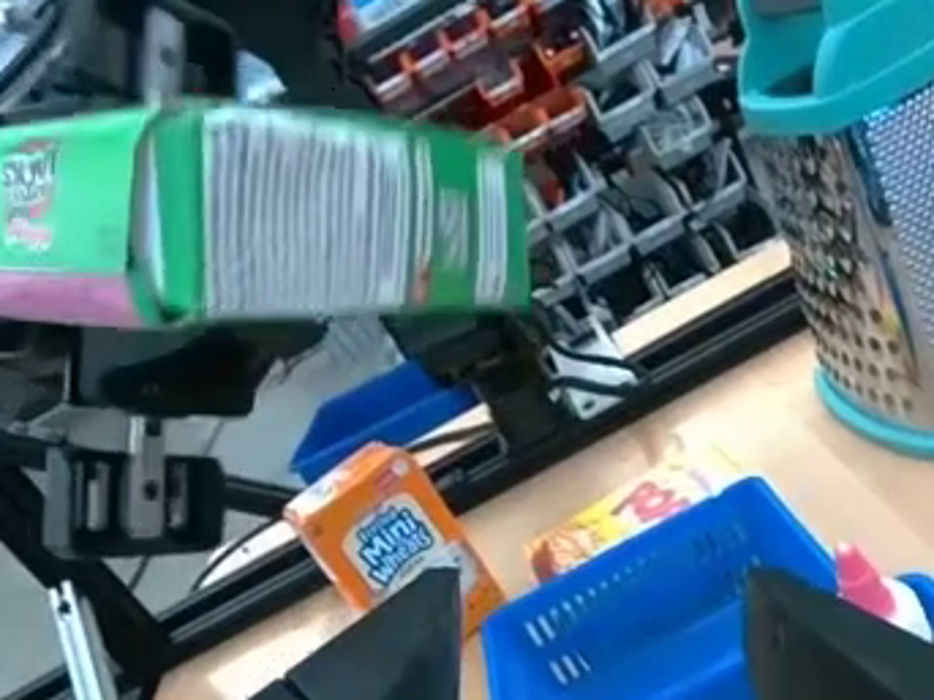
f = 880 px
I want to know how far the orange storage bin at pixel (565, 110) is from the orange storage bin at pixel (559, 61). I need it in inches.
4.3 inches

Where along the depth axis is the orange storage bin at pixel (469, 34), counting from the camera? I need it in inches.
80.6 inches

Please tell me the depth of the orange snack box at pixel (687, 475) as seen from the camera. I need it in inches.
18.9 inches

